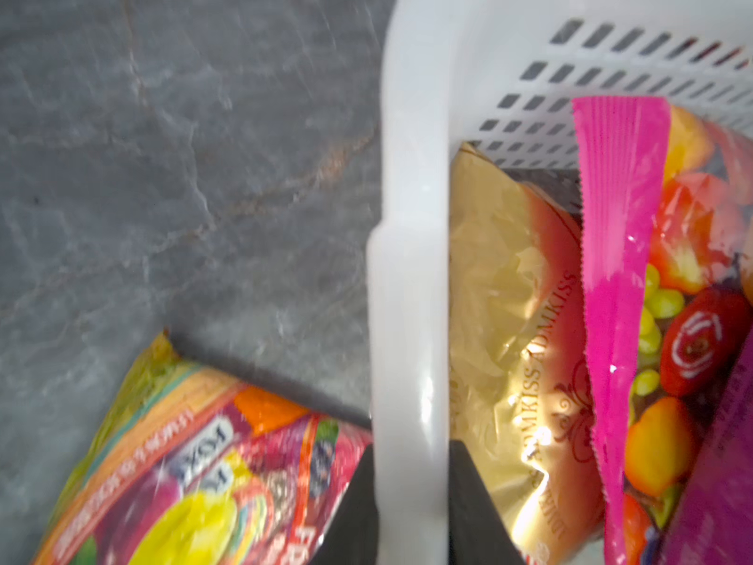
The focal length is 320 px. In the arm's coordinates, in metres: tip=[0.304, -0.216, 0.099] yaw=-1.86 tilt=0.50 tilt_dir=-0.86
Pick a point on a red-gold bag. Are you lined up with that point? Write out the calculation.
Red-gold bag: pixel (504, 318)
Spot straight below the gripper: (408, 458)
Error right in the picture ≈ 0.039 m
Error up in the picture ≈ 0.036 m
Picture right, in the arm's axes = (cos(yaw), sin(yaw)) = (cos(-1.86), sin(-1.86)) = (-0.285, -0.958)
Picture up, in the arm's axes = (-sin(yaw), cos(yaw)) = (0.958, -0.285)
Move = error right × picture right + error up × picture up = 0.039 × (-0.285, -0.958) + 0.036 × (0.958, -0.285) = (0.023, -0.048) m
New position = tip + move = (0.304, -0.216) + (0.023, -0.048) = (0.327, -0.264) m
Distance to move = √(0.023² + (-0.048)²) = 0.053 m
Lined up (within 0.02 m)? 0.053 ≥ 0.02, so no
